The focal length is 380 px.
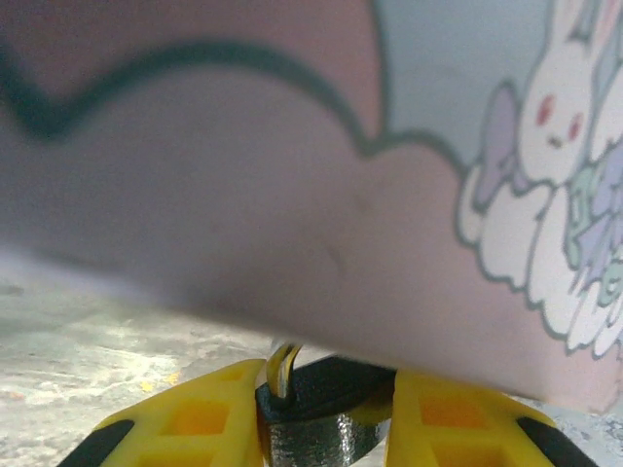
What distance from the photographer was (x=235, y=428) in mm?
60

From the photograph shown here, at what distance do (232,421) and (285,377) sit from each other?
0.041ft

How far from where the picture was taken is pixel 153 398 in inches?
2.77

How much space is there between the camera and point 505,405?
6.5cm

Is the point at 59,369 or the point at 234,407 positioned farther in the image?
the point at 59,369

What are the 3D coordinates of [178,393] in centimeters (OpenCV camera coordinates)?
(-2.5, 3.0, 7.2)

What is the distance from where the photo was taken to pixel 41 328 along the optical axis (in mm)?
84

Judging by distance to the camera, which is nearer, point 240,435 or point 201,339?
point 240,435

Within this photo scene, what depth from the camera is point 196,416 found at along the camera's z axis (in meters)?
0.070

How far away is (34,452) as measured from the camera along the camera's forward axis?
9.0 centimetres

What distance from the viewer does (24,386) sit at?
8.4cm

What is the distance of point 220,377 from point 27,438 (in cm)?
5.2

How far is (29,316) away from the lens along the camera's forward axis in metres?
0.082

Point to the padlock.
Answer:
(317, 418)

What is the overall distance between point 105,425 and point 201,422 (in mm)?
16

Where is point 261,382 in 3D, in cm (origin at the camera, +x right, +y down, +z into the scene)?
(-1.0, 3.0, 7.6)
